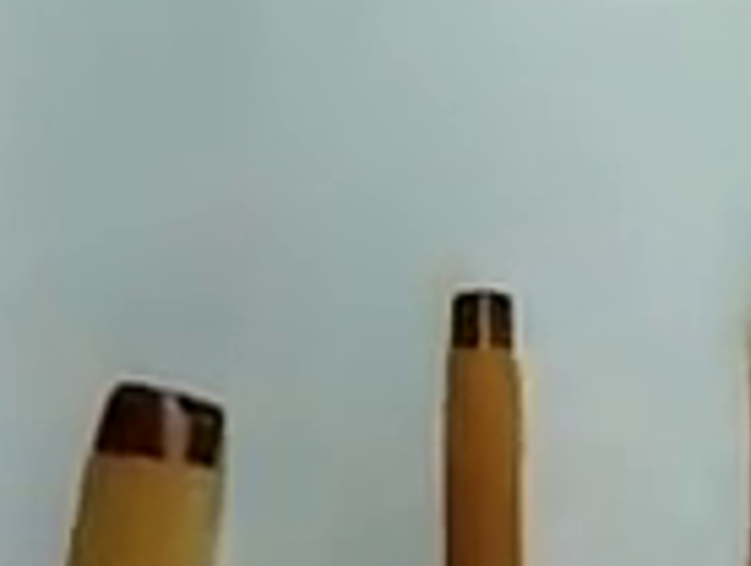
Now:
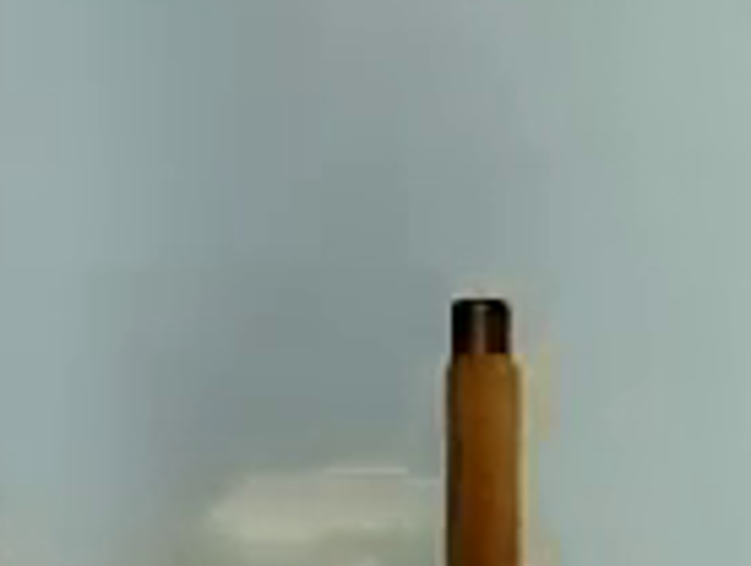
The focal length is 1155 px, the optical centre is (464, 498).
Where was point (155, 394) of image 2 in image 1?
out of view
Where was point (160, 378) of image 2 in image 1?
out of view
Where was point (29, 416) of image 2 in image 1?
out of view
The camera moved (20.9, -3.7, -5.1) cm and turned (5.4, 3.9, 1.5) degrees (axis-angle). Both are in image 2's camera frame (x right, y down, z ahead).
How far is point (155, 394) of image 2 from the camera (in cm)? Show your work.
In image 1: out of view, so can't triangulate
Depth ≈ 22.1 cm
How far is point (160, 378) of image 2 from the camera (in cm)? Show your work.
In image 1: out of view, so can't triangulate
Depth ≈ 22.3 cm
